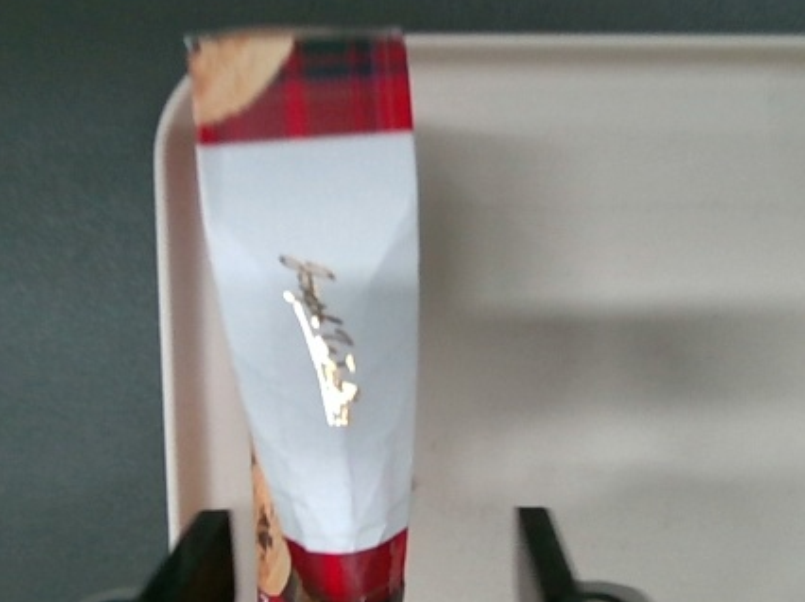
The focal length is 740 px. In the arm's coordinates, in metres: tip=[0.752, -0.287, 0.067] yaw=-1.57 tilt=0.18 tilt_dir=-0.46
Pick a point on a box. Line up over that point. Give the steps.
Box: pixel (320, 342)
Going straight down, the gripper lands at: (366, 529)
Error right in the picture ≈ -0.008 m
Error up in the picture ≈ 0.045 m
Picture right, in the arm's axes = (cos(yaw), sin(yaw)) = (cos(-1.57), sin(-1.57)) = (0.001, -1.000)
Picture up, in the arm's axes = (-sin(yaw), cos(yaw)) = (1.000, 0.001)
Move = error right × picture right + error up × picture up = -0.008 × (0.001, -1.000) + 0.045 × (1.000, 0.001) = (0.045, 0.008) m
New position = tip + move = (0.752, -0.287) + (0.045, 0.008) = (0.797, -0.279) m
Distance to move = √(0.045² + 0.008²) = 0.046 m
Lined up before moving (within 0.02 m)? 0.046 ≥ 0.02, so no
